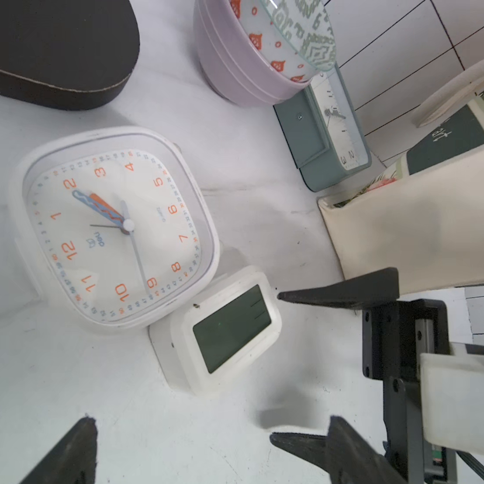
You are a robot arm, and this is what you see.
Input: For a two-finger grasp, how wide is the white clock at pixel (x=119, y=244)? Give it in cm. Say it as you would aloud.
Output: Nine centimetres
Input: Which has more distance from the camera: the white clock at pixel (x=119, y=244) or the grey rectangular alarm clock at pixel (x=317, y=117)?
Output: The grey rectangular alarm clock
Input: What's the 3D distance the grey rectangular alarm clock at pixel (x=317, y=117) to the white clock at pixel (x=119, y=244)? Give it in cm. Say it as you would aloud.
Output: Twenty-five centimetres
